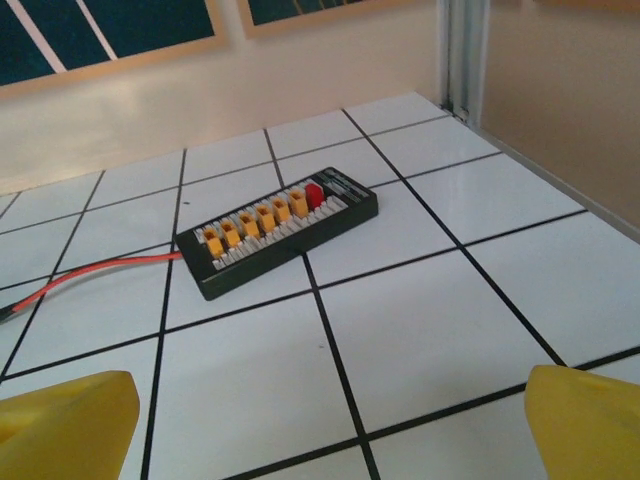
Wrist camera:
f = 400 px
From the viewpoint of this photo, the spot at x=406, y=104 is 47.5 centimetres away.
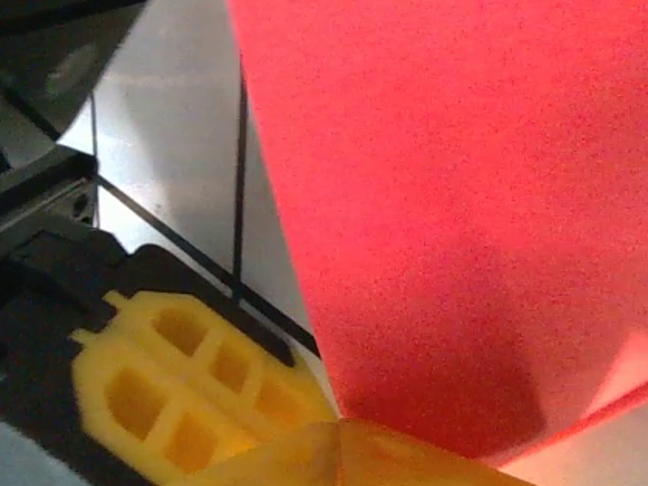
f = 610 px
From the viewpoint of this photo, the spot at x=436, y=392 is 7.5 centimetres away.
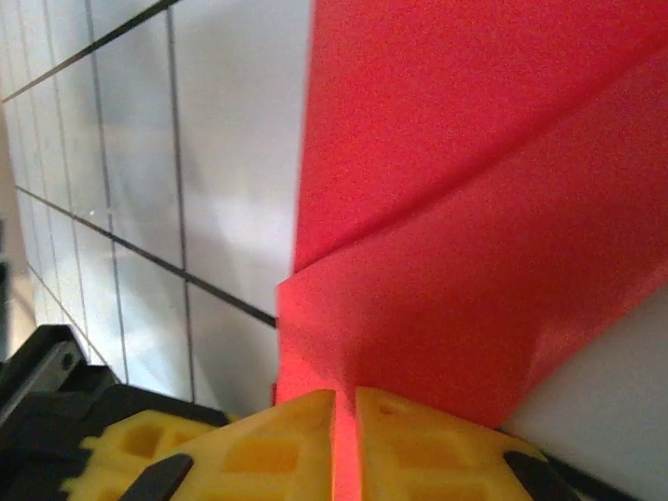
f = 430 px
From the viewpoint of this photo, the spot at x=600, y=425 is 6.3 centimetres away.
